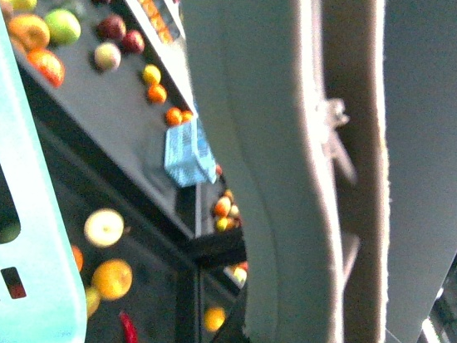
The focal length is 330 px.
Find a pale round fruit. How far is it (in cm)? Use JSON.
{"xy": [105, 223], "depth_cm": 74.2}
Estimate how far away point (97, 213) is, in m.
0.747
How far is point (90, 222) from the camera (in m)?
0.733
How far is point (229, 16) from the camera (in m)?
0.047
